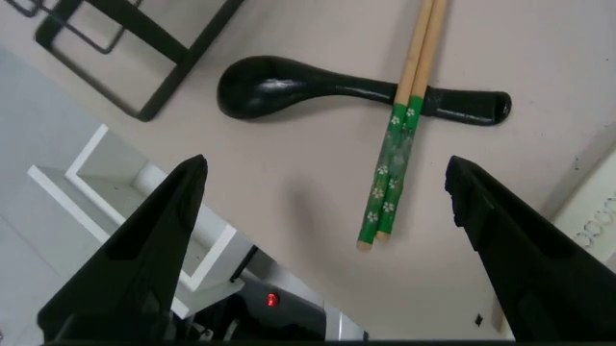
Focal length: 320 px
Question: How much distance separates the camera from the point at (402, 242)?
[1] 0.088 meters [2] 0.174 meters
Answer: 2

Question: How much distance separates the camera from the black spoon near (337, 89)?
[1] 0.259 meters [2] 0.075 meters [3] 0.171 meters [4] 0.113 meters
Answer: 3

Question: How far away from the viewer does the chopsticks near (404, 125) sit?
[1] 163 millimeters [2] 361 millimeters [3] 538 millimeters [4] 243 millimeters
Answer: 1

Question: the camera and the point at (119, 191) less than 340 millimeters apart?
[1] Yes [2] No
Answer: 2

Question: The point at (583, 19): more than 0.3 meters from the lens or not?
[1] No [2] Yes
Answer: 1

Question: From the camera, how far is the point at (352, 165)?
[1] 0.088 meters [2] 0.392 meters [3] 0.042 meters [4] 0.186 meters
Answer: 4

